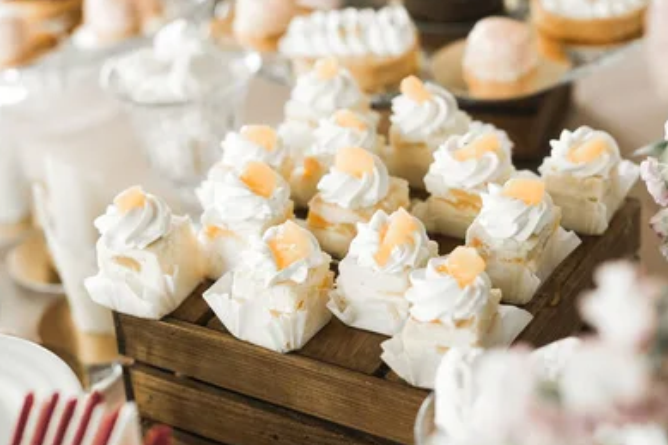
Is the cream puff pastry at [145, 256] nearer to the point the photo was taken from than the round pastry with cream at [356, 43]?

Yes

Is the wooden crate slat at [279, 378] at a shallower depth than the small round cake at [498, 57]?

Yes

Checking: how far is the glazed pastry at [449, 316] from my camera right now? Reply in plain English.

The camera is 79.6cm from the glazed pastry at [449, 316].

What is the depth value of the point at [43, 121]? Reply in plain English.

Somewhere near 121.7cm.

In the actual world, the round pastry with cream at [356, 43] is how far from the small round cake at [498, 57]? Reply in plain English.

That's roughly 9.8cm.

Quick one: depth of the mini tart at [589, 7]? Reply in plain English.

Its depth is about 117.3cm.

